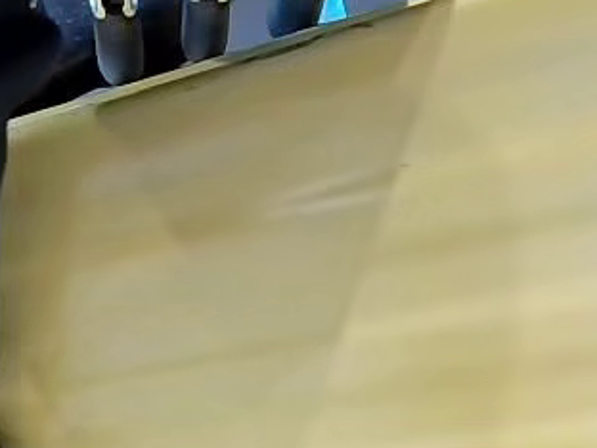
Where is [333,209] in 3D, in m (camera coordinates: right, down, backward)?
(0.004, -0.002, -0.084)

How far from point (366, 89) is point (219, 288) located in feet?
0.112

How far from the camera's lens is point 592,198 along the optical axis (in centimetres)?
8.2

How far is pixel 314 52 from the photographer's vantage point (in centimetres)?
7.8

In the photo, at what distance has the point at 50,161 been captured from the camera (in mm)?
83

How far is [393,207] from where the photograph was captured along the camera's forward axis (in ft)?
0.273

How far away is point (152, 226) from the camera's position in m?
0.085

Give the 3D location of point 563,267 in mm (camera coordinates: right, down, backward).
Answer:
(32, 5, -85)

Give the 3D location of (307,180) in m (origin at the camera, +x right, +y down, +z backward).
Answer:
(0.001, -0.006, -0.083)

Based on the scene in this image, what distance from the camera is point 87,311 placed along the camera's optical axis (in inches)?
3.52

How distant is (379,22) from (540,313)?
42 mm

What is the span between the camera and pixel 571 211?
0.270ft

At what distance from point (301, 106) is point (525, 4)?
2.8 centimetres

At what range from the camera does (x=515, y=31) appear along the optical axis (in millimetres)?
77

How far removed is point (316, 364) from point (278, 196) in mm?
25

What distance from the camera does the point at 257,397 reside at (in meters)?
0.093

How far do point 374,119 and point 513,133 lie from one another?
0.053 feet
